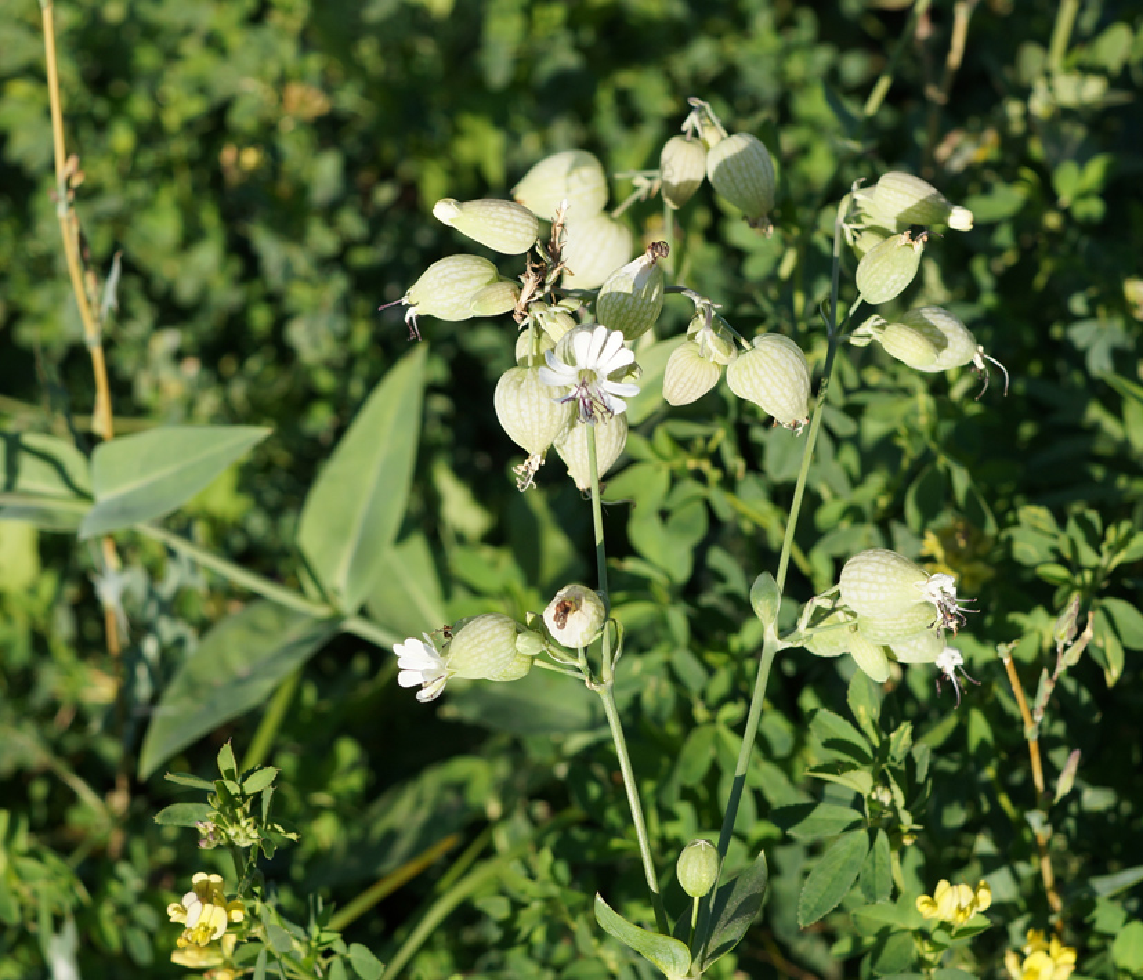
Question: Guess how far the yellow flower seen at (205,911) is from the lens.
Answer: 26.3 centimeters

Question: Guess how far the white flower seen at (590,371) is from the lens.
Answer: 24.7 centimeters

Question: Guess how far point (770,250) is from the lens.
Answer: 36.3 centimeters

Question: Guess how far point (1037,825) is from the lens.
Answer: 29.3 centimeters

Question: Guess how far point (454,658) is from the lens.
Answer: 25.5 centimeters

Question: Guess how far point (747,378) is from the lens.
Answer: 25.7 centimeters

